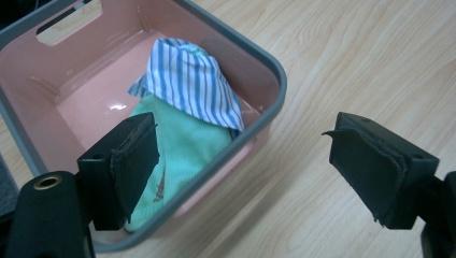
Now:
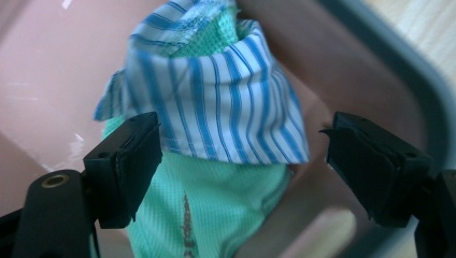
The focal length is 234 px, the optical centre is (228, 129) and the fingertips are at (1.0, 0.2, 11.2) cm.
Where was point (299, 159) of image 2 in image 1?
[235, 127]
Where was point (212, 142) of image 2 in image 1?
[184, 101]
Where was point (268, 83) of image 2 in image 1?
[215, 77]
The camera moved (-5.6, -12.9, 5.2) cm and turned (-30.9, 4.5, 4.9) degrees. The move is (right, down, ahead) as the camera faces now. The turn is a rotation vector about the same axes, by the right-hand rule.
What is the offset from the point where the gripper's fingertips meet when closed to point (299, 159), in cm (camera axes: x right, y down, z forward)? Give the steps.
Same point in image 1: (235, 127)
Lens distortion: small
Without the rotation = (235, 127) rotated by (30.9, -4.5, -4.9) degrees = (209, -14)
Parallax in y = -14 - 159 = -173 px
Pixels from centre = -14 - 129 = -143 px
Depth = (focal length · move down - pixels from centre · move ahead) / parallax = (234 · (-12.9) - (-143) · 5.2) / (-173) = (-3018.6 - (-743.6)) / (-173) = -2275 / (-173) = 13.2 cm
Right of the camera = (x - centre x) · depth / focal length = (299 - 228) · 13.2 / 234 = 4.0 cm
Down from the camera = (y - centre y) · depth / focal length = (159 - 129) · 13.2 / 234 = 1.7 cm
From the fingertips = (right, down, depth) - fingertips = (4.0, 1.7, 13.2) - (1.0, 0.2, 11.2) = (3.0, 1.5, 2.0) cm
Between the fingers? no
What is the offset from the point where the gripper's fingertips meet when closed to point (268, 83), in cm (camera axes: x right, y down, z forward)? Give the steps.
Same point in image 1: (215, 77)
Lens distortion: small
Without the rotation = (215, 77) rotated by (30.9, -4.5, -4.9) degrees = (175, -91)
Parallax in y = -91 - 83 = -174 px
Pixels from centre = -91 - 129 = -220 px
Depth = (focal length · move down - pixels from centre · move ahead) / parallax = (234 · (-12.9) - (-220) · 5.2) / (-174) = (-3018.6 - (-1144)) / (-174) = -1874.6 / (-174) = 10.8 cm
Right of the camera = (x - centre x) · depth / focal length = (268 - 228) · 10.8 / 234 = 1.8 cm
Down from the camera = (y - centre y) · depth / focal length = (83 - 129) · 10.8 / 234 = -2.1 cm
From the fingertips = (right, down, depth) - fingertips = (1.8, -2.1, 10.8) - (1.0, 0.2, 11.2) = (0.8, -2.3, -0.4) cm
Between the fingers? no
